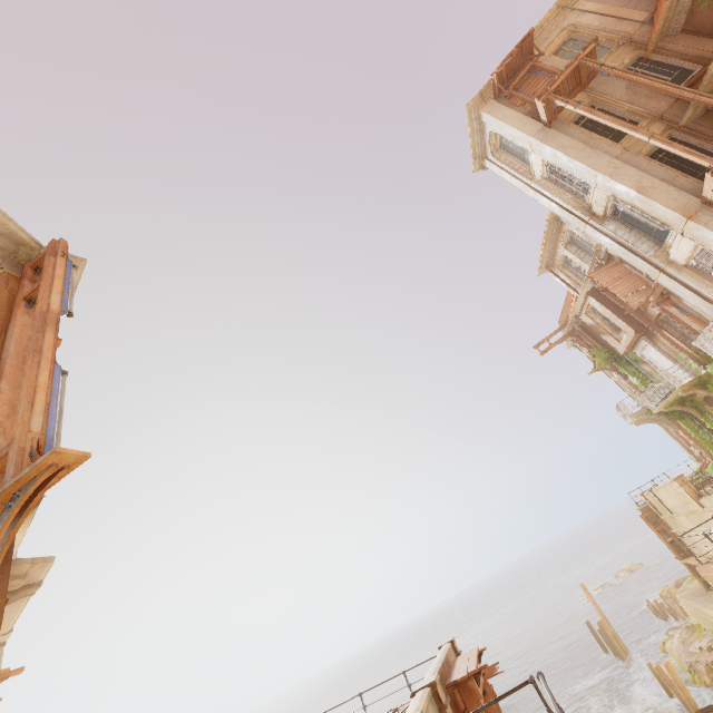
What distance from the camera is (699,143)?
41.9 ft

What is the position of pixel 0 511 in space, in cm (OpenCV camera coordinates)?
(-336, 147, 336)

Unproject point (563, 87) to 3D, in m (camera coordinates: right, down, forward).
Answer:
(9.37, -12.19, 16.16)

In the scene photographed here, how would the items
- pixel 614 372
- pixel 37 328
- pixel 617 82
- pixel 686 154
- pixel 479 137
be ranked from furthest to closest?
pixel 614 372
pixel 479 137
pixel 617 82
pixel 686 154
pixel 37 328

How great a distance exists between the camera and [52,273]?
205 inches

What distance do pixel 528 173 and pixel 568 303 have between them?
14799mm

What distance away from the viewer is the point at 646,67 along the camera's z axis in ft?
47.9

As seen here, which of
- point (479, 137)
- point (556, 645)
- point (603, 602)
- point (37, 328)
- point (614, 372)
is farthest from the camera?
point (603, 602)

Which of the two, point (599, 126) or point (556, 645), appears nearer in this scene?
point (599, 126)

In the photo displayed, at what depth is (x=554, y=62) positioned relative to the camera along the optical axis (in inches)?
663

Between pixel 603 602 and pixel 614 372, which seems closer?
pixel 614 372

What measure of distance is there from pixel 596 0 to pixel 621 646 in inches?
1642

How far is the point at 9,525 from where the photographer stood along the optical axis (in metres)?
3.23

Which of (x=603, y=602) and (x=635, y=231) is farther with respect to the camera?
(x=603, y=602)

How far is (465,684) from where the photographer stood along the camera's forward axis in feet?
24.1

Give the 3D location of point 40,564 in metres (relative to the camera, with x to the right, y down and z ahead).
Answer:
(-3.51, 2.31, 3.96)

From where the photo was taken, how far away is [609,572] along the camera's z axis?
7206 centimetres

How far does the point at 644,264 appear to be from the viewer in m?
14.8

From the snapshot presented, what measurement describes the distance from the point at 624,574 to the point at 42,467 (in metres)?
76.3

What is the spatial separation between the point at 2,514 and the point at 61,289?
3234 mm

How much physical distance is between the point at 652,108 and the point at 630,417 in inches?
741

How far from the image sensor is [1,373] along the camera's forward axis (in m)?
4.37

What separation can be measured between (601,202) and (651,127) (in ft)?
9.27
